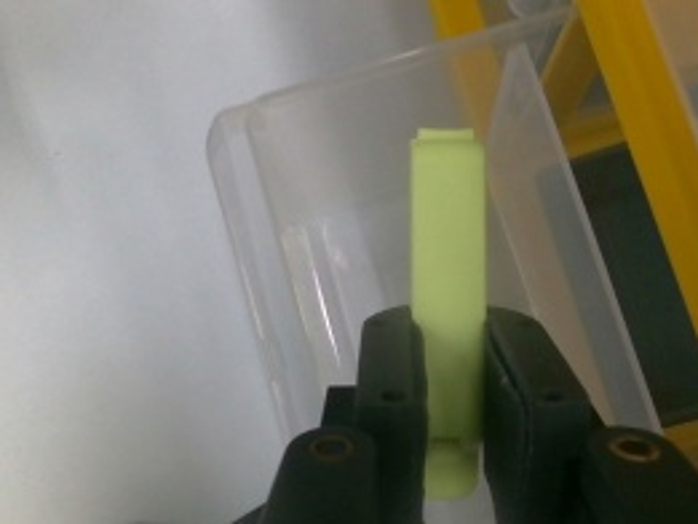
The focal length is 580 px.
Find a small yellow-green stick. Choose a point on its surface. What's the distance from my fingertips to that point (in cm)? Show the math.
Where the fingertips would meet: at (440, 364), depth ≈ 11.2 cm
Small yellow-green stick: at (447, 159), depth ≈ 8.5 cm
Ahead = object depth − fingertip depth = 8.5 − 11.2 = -2.7 cm
Right of the fingertips ≈ -0.1 cm
Down from the fingertips ≈ -3.2 cm
Distance = √(ahead² + right² + down²) = √((-2.7)² + (-0.1)² + (-3.2)²) = 4.2 cm
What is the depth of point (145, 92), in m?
0.245
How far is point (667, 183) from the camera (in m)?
0.118
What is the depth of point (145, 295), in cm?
23.5
